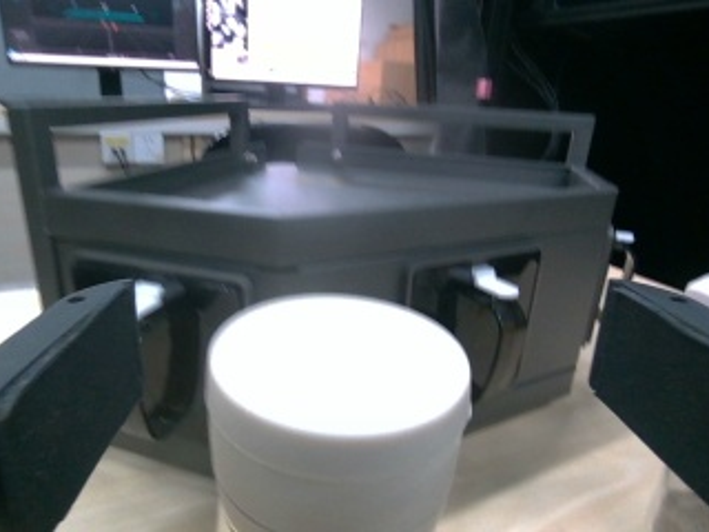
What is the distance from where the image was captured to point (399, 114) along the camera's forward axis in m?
0.469

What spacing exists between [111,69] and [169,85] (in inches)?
9.60

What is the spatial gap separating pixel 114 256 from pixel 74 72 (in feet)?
5.665

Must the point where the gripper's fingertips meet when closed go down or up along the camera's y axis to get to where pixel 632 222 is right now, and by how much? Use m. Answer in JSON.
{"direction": "up", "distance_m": 0.130}

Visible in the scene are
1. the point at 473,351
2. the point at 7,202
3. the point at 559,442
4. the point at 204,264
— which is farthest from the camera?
the point at 7,202

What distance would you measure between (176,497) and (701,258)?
1.431 m

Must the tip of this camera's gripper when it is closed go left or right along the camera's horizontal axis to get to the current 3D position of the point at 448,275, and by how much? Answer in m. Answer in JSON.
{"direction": "right", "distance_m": 0.044}

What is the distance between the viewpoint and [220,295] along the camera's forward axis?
19.9cm

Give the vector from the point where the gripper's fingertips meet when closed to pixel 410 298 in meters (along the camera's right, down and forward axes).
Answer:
(0.025, 0.007, 0.113)

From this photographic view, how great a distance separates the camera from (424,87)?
6.591 feet

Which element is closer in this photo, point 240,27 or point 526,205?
point 526,205

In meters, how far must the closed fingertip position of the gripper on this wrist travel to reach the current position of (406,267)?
0.110

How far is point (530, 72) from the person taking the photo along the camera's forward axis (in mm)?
1564

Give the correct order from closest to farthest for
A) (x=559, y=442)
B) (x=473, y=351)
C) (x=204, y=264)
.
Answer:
1. (x=204, y=264)
2. (x=473, y=351)
3. (x=559, y=442)

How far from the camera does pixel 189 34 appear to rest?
170.9cm

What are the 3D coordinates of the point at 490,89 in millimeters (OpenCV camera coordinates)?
(427, -556, 1556)

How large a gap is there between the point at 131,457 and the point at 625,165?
1.512m

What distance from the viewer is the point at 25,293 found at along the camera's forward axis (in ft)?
1.506

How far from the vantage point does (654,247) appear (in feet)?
4.527

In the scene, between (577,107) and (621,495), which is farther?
(577,107)

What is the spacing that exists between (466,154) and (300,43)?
30.81 inches

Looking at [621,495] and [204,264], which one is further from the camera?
[621,495]

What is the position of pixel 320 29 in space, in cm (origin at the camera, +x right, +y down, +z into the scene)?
(-13.5, -91.1, 185.0)

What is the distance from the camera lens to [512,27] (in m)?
1.538

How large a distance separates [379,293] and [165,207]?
0.100 metres

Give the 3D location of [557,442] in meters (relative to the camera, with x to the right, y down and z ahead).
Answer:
(0.126, 0.110, 0.309)

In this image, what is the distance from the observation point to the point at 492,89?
5.122 feet
